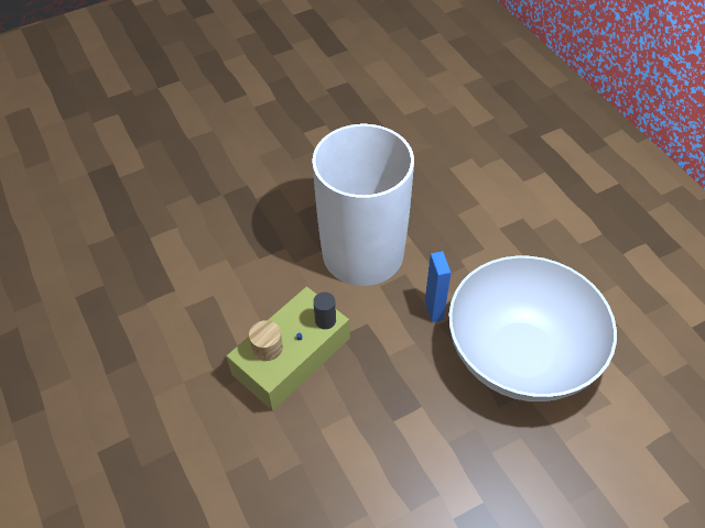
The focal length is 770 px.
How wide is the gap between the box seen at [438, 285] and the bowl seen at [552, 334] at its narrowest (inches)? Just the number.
0.3

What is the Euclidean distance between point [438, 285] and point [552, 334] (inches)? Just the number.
5.5

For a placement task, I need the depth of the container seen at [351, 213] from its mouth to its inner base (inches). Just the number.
5.9

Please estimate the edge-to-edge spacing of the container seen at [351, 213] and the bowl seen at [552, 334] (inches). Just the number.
3.1

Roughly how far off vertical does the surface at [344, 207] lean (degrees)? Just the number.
0

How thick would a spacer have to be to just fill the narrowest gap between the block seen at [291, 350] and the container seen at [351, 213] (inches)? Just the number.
1.8

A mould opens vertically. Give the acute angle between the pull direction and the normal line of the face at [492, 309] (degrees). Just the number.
37

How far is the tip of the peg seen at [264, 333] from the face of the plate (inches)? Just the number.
1.0

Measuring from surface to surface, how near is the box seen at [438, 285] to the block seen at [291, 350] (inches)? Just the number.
3.5

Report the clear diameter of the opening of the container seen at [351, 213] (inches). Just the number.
3.7

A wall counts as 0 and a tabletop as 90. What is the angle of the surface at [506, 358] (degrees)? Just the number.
90

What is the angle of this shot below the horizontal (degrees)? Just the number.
54

